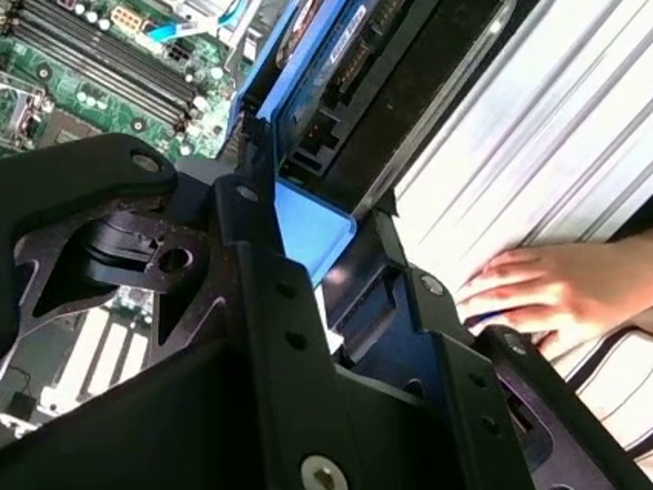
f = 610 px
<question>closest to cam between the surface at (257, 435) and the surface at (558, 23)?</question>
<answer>surface at (257, 435)</answer>
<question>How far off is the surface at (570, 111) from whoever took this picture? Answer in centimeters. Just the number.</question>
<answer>47.7</answer>
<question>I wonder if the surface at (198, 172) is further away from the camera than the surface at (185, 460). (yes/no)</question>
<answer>Yes</answer>
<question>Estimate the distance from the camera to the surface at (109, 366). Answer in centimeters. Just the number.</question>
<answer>46.7</answer>
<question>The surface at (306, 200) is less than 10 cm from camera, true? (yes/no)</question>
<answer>No</answer>
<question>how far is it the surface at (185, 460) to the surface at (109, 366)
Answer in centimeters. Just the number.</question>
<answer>43.5</answer>
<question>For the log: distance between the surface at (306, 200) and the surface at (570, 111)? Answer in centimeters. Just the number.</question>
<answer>39.2</answer>
